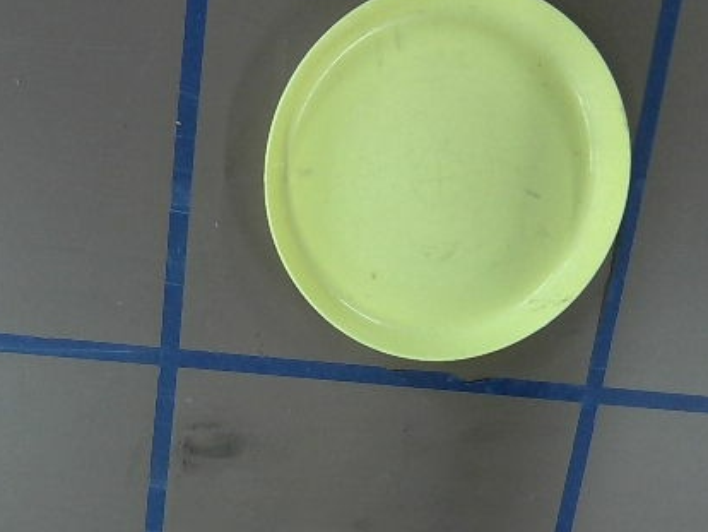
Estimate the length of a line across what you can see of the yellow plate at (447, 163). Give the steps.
True size ≈ 18.4 cm
Edge pixels: (265, 168), (628, 168)
Apparent size = 628 - 265 = 363 px
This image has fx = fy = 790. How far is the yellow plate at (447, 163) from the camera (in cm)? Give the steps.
Distance = focal length · true size / apparent size = 790 · 18.4 / 363 = 40.0 cm
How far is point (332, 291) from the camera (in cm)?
41.3
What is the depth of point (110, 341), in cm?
41.9
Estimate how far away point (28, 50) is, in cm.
38.2
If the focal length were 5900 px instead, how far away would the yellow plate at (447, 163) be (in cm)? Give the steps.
Distance = focal length · true size / apparent size = 5900 · 18.4 / 363 = 299.1 cm
